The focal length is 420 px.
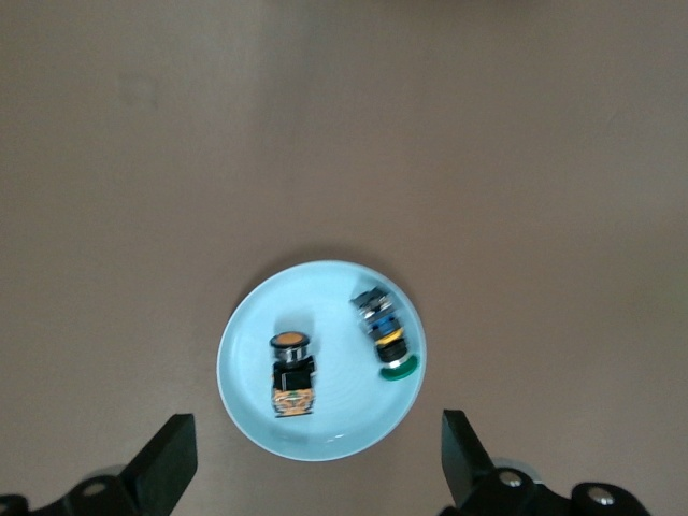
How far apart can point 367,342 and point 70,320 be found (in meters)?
0.254

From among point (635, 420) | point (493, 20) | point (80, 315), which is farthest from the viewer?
point (635, 420)

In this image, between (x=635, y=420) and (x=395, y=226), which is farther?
(x=635, y=420)

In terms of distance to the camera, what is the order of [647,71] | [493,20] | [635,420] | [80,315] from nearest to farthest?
[80,315], [493,20], [647,71], [635,420]

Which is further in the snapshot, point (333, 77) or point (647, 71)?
point (647, 71)

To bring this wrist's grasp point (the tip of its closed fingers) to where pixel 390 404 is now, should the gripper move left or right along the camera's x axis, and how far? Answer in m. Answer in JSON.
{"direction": "right", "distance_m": 0.052}

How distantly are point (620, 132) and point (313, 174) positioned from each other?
1.020 ft

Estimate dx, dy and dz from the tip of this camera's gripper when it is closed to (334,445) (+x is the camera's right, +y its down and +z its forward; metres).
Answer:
(-0.002, 0.111, 0.229)

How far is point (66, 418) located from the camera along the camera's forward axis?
352 mm

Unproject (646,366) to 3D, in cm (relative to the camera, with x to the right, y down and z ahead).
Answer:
(33.2, 11.5, 45.8)

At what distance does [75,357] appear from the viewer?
34.6cm

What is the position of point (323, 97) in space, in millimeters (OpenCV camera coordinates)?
(-21, -141, 354)

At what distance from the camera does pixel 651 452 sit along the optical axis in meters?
0.477

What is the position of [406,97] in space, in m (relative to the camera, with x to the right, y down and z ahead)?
(0.053, -0.146, 0.367)

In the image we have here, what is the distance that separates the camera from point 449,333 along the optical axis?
40.8 centimetres

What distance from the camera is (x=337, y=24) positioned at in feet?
1.141

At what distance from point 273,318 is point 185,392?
0.102 metres

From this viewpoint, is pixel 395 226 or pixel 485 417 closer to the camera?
pixel 395 226

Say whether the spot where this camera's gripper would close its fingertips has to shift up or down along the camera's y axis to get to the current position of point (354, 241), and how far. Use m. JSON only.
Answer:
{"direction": "up", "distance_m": 0.082}

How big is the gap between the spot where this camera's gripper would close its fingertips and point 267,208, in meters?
0.231

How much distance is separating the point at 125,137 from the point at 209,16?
0.117m

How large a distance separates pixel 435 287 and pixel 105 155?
306mm

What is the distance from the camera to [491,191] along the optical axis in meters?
0.395

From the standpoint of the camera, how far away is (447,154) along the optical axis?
0.382 m

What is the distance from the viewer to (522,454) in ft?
1.457

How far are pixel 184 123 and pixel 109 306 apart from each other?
0.540ft

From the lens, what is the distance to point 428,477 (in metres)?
0.427
